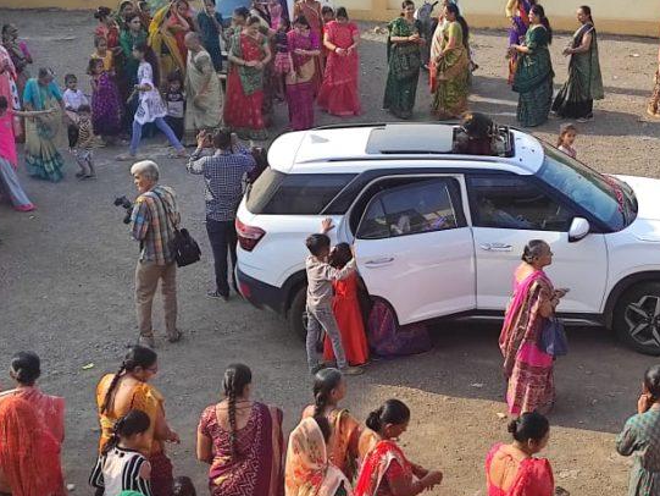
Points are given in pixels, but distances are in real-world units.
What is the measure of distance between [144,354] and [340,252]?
2536mm

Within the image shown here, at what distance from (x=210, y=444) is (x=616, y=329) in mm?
4129

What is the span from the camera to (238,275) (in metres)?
10.3

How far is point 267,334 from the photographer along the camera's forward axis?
34.9 ft

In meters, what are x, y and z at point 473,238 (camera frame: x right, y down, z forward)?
(1.08, -0.07, 9.54)

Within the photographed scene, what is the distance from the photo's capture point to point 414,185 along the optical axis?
9.72 meters

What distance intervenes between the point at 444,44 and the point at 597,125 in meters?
2.20

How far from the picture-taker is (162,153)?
50.4 feet

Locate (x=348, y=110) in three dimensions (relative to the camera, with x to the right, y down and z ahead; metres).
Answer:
(0.24, -1.78, 16.66)

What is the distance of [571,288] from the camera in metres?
9.54

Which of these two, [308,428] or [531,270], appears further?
[531,270]

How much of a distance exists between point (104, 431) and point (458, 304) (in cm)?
348

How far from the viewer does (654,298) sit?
9.57m

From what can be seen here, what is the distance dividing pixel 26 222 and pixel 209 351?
3.88m

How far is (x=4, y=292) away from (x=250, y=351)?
2.72m

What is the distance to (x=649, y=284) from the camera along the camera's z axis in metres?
9.55

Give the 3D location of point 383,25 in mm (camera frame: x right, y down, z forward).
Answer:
(882, -3643, 21006)

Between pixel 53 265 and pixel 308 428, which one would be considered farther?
pixel 53 265

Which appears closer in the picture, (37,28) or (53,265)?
(53,265)

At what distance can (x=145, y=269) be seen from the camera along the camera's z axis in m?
10.1

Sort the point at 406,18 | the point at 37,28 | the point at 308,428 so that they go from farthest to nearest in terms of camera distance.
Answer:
the point at 37,28
the point at 406,18
the point at 308,428

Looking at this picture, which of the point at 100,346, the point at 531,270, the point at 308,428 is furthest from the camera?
the point at 100,346

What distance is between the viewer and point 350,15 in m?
21.3
